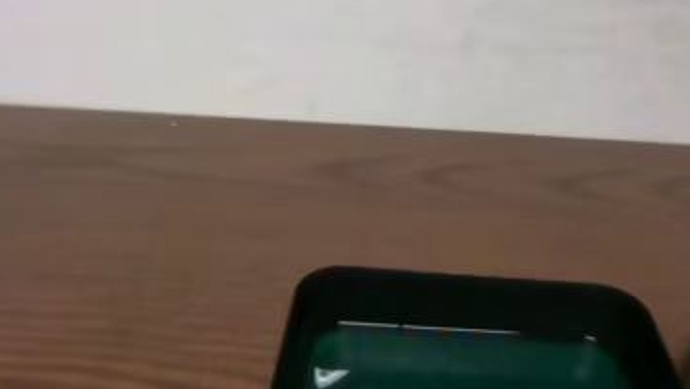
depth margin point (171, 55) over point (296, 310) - 27.3 centimetres
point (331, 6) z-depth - 56.8 centimetres
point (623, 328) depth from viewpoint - 32.3 centimetres
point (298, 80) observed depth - 60.3 centimetres
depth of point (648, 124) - 59.8 centimetres
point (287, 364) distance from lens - 30.8 centimetres
